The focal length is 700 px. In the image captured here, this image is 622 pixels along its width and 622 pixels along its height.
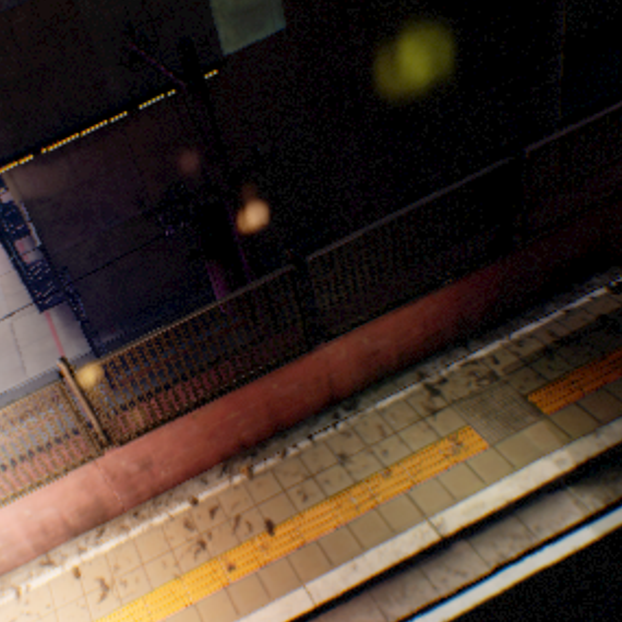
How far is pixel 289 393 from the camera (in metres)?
8.01

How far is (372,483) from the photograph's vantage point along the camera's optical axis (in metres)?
7.69

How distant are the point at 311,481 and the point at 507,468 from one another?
196cm

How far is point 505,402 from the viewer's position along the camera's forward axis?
825 cm

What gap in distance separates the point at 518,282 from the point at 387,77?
112 inches

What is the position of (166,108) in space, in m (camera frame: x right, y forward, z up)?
(-3.65, 17.16, 5.09)

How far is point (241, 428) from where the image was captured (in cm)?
794

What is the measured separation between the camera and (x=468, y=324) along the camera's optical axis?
887 centimetres

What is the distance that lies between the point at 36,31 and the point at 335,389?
37.3 feet

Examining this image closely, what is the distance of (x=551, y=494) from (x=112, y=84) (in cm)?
1322

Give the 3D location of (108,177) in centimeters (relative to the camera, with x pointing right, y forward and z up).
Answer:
(-524, 1731, 343)

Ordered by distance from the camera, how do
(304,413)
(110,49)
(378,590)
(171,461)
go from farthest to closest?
(110,49) > (304,413) > (171,461) > (378,590)

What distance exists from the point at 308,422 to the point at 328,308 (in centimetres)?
157

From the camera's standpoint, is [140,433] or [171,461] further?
[171,461]

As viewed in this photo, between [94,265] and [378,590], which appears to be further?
[94,265]

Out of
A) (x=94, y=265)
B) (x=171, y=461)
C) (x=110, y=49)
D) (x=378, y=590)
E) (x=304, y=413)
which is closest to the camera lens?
(x=378, y=590)

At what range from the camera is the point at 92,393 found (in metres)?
6.59

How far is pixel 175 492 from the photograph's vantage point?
25.8ft

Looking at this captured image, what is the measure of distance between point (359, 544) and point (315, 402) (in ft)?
5.67

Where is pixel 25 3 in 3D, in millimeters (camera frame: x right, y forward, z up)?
(-6179, 14176, 6690)

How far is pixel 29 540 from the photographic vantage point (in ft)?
23.8

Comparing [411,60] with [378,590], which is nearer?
[378,590]

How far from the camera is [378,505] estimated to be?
749cm
